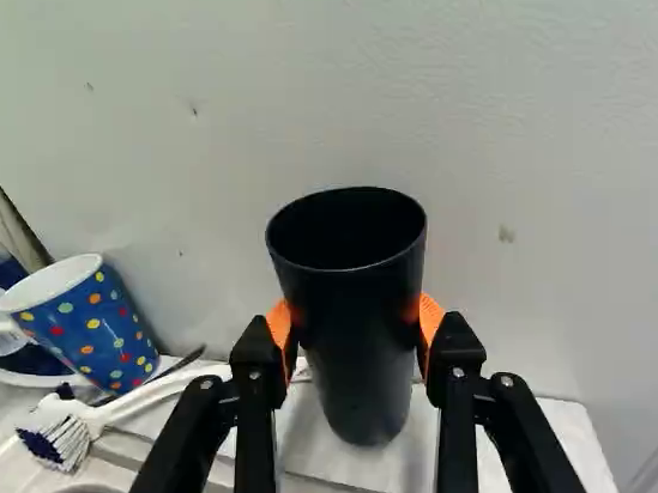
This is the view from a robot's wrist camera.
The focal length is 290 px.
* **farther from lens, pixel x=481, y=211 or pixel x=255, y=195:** pixel x=255, y=195
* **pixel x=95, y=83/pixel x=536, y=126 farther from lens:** pixel x=95, y=83
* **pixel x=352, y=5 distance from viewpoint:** 14.4 centimetres
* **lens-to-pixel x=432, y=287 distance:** 21.1 centimetres
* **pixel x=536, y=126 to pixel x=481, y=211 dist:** 5.3 centimetres
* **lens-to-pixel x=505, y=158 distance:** 15.3 centimetres
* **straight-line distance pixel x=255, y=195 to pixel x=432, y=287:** 15.0 centimetres
